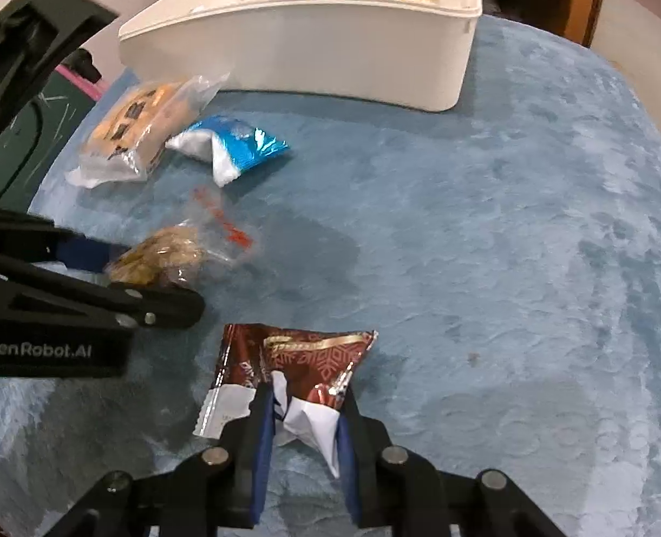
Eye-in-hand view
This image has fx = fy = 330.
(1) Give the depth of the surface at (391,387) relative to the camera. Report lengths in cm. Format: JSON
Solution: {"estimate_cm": 13.5}
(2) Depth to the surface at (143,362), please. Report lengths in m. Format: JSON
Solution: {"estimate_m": 0.152}
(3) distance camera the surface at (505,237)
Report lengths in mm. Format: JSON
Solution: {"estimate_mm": 160}
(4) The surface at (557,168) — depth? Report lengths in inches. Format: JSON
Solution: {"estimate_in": 7.0}
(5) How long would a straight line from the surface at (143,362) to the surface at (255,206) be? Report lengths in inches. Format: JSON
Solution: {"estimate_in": 4.3}
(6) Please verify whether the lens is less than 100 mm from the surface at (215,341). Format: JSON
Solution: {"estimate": false}
